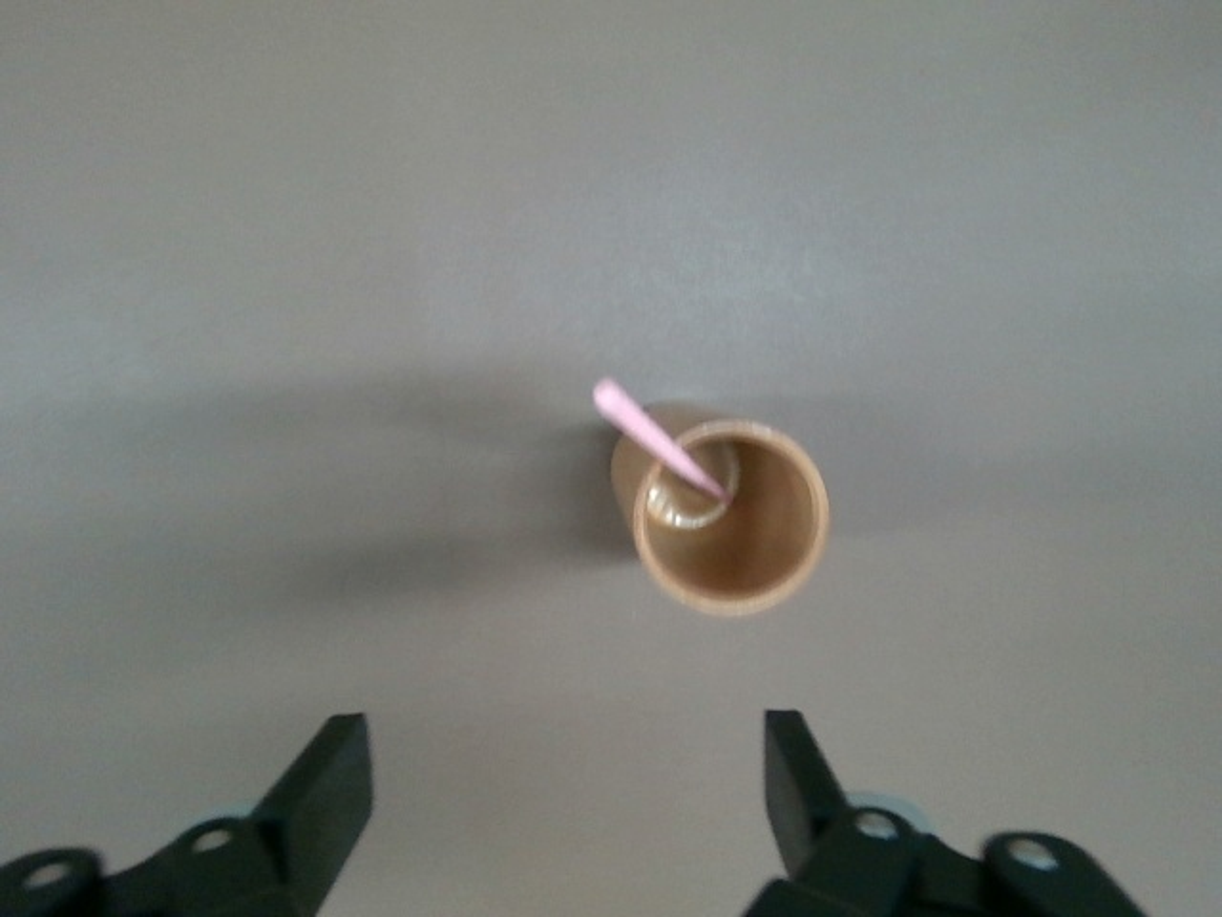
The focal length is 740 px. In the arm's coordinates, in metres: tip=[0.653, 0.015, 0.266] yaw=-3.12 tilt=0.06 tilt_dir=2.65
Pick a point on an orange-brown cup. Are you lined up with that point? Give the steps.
Orange-brown cup: pixel (736, 558)
Spot straight below the gripper: (570, 500)
Gap right in the image ≈ 0.085 m
Gap up in the image ≈ -0.021 m
Image right, in the arm's axes = (cos(yaw), sin(yaw)) = (cos(-3.12), sin(-3.12)) = (-1.000, -0.022)
Image up, in the arm's axes = (-sin(yaw), cos(yaw)) = (0.022, -1.000)
Move = gap right × image right + gap up × image up = 0.085 × (-1.000, -0.022) + (-0.021) × (0.022, -1.000) = (-0.085, 0.019) m
Goal = tip + move = (0.653, 0.015) + (-0.085, 0.019) = (0.568, 0.034) m
Length of the move = √((-0.085)² + 0.019²) = 0.087 m
Lined up (within 0.02 m)? 0.087 ≥ 0.02, so no
